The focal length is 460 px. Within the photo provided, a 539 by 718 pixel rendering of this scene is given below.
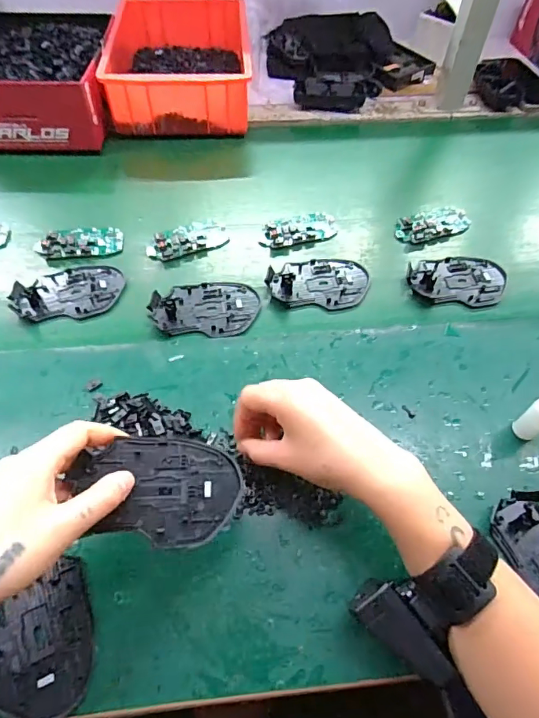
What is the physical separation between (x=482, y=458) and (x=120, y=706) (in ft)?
1.115

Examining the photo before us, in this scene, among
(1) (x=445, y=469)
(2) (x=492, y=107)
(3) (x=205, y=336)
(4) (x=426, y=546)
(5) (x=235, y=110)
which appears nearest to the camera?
(4) (x=426, y=546)

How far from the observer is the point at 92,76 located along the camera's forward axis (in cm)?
59.1

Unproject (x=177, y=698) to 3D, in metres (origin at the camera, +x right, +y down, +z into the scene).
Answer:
(-0.062, 0.231, 0.314)

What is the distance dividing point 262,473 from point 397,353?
0.184m

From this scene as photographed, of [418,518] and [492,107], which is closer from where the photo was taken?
[418,518]

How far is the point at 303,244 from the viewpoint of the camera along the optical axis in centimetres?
56.5

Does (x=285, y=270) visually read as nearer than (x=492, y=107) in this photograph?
Yes

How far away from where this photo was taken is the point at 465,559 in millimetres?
297

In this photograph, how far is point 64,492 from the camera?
0.317 m

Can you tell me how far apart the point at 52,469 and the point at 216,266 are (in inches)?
12.47

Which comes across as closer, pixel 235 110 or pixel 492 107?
pixel 235 110

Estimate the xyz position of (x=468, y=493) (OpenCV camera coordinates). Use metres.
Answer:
(0.170, 0.115, 0.394)

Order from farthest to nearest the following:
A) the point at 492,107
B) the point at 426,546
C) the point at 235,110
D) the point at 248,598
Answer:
the point at 492,107 → the point at 235,110 → the point at 248,598 → the point at 426,546

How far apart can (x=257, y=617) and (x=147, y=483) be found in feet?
0.423

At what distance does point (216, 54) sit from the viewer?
798mm

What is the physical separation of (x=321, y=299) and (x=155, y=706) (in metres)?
0.387

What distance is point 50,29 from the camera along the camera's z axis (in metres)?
0.691

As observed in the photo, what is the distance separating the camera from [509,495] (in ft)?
1.277

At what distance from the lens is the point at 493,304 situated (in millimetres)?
517

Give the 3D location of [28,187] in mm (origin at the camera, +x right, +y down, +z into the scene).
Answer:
(-320, -228, 611)

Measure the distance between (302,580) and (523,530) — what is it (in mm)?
187

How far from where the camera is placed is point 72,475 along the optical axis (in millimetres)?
321
